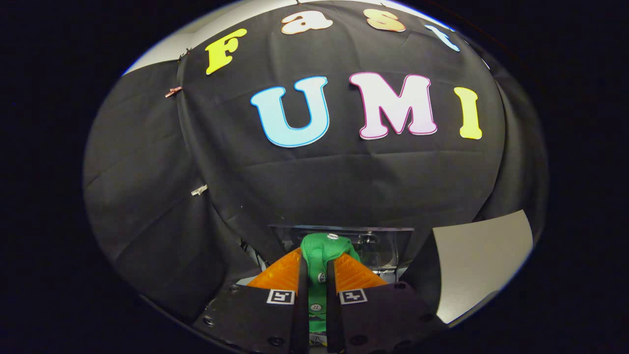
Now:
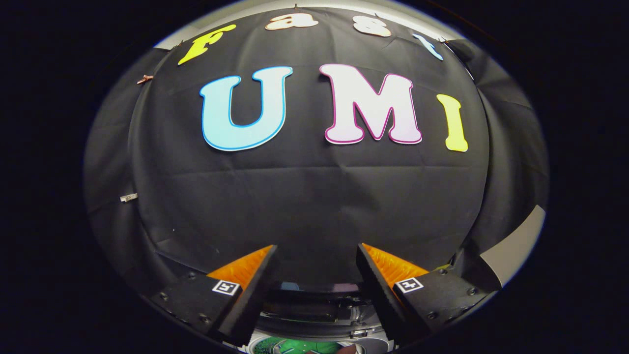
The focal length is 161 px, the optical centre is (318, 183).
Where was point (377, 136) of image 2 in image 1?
[399, 131]
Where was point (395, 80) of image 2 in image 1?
[414, 80]
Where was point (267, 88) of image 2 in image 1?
[310, 98]
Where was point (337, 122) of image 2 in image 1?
[368, 123]
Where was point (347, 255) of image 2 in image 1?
[378, 218]
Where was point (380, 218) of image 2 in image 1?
[402, 190]
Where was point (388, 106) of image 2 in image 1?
[407, 106]
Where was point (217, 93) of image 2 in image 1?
[268, 102]
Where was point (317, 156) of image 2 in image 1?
[354, 147]
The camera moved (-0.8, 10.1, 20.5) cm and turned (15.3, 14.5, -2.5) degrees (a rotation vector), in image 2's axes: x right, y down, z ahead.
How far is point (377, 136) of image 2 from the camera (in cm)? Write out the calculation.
Same point in image 1: (399, 131)
Lens distortion: too large to triangulate
Depth by eye ≈ 45.4 cm
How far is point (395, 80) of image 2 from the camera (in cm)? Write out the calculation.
Same point in image 1: (414, 80)
Lens distortion: too large to triangulate
Depth by eye ≈ 40.8 cm
